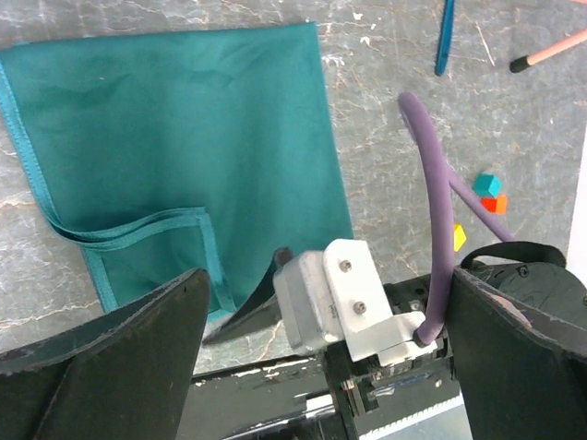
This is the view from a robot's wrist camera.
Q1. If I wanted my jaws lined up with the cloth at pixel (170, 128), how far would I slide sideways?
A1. left by 119 mm

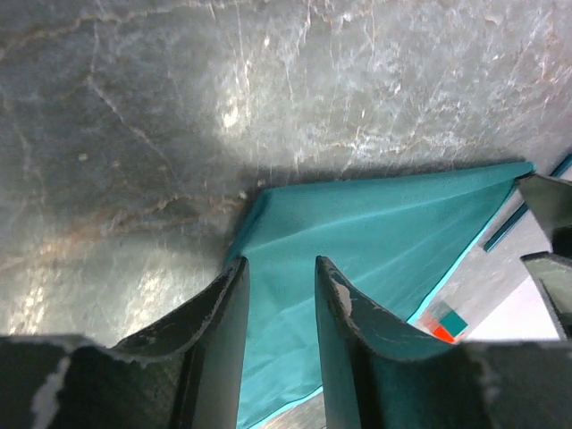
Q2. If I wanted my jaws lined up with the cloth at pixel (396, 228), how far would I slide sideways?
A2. right by 64 mm

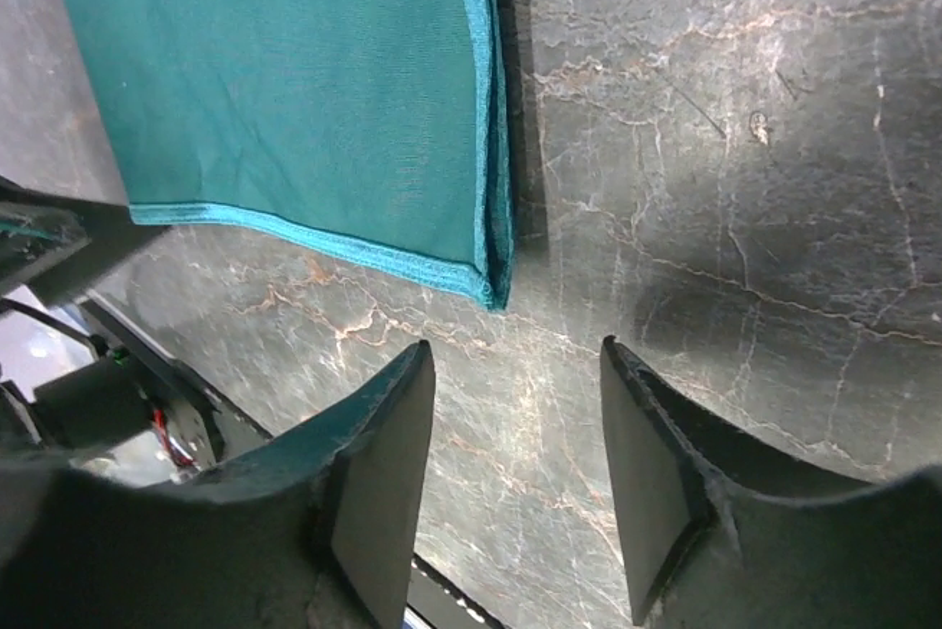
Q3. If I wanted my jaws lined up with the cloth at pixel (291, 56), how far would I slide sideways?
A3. left by 72 mm

